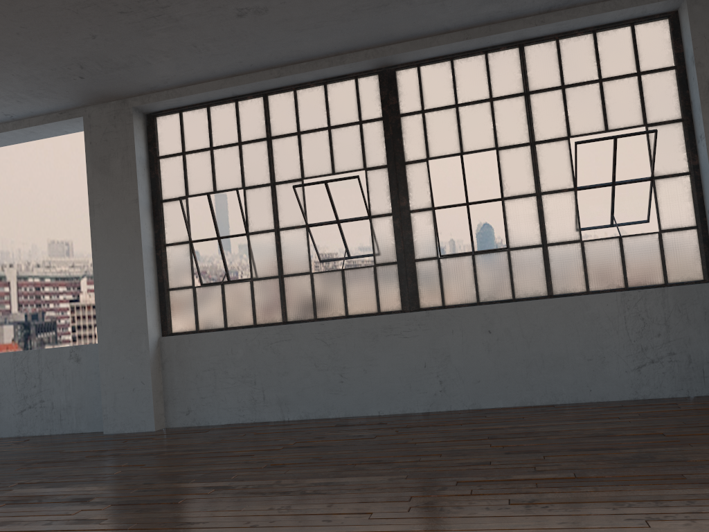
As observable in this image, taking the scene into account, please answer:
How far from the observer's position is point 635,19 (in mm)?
5184

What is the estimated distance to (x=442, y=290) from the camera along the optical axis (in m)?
5.49

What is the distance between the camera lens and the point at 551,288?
525 cm

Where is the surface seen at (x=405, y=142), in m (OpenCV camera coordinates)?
(0.47, -1.29, 5.64)

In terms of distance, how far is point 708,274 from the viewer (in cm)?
496

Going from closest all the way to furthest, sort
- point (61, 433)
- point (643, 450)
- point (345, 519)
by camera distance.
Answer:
point (345, 519), point (643, 450), point (61, 433)

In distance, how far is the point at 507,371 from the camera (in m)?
5.26

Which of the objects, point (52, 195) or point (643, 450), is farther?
point (52, 195)

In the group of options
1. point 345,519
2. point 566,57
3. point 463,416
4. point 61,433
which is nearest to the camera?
point 345,519

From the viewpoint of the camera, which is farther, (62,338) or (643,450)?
(62,338)

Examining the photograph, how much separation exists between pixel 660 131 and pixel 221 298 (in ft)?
13.8

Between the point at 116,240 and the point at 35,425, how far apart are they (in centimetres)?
215

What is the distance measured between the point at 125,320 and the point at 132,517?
332 centimetres

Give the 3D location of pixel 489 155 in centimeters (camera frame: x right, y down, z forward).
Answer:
(117, -111, 532)

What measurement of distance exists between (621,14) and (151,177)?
4.57m

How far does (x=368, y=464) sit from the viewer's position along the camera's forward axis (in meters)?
3.60

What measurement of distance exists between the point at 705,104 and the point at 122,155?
17.0 ft

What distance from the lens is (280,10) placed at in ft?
15.4

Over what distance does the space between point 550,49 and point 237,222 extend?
10.7ft

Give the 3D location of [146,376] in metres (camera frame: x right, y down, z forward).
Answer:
(-1.99, 0.89, 5.88)

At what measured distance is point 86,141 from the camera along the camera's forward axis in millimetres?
6160

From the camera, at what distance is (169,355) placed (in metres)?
6.03

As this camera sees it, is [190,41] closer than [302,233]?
Yes
